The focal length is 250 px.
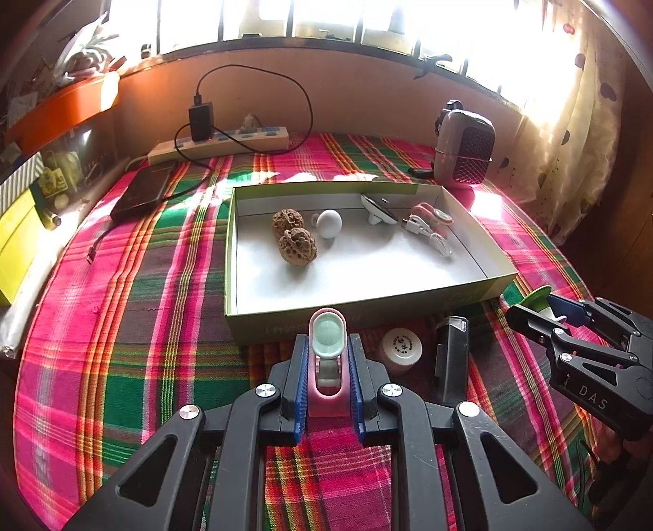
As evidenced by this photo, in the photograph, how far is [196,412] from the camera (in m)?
0.06

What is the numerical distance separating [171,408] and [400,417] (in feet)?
0.44

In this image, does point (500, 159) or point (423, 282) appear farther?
point (500, 159)

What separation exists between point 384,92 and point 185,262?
51.9 cm

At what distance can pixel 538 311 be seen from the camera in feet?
0.44

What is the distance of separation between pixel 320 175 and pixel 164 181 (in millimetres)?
217

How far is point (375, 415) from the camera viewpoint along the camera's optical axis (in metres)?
0.07

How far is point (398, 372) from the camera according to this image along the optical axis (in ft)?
0.47

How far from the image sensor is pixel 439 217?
9.72 inches

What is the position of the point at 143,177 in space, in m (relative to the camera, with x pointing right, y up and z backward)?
(-0.280, 0.154, -0.288)

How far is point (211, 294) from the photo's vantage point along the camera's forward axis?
17.9 centimetres

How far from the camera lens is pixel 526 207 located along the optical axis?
0.57m

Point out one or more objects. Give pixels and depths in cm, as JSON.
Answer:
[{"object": "white ball", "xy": [328, 222], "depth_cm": 21.8}, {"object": "green-edged cardboard box", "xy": [367, 306], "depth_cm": 15.0}, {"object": "black slab", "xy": [143, 194], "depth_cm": 25.0}]

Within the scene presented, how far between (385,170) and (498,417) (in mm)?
369

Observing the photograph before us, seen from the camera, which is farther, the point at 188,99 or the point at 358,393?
the point at 188,99

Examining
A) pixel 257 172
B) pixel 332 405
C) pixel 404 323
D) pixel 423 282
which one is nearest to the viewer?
pixel 332 405

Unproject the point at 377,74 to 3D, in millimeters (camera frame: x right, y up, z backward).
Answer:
(108, 428, -397)

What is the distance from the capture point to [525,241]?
295 millimetres
